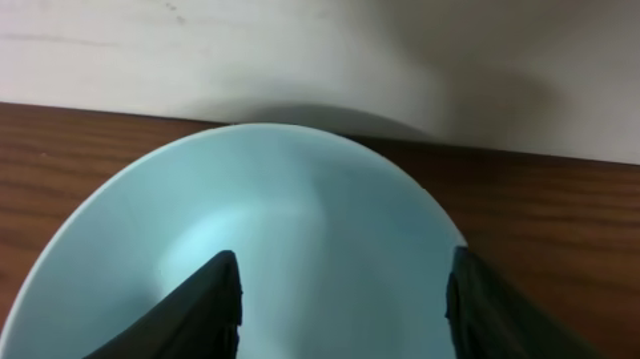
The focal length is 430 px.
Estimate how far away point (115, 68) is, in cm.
14.4
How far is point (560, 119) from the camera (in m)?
0.148
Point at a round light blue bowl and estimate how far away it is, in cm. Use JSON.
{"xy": [274, 192], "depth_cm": 15.5}
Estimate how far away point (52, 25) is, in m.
0.125
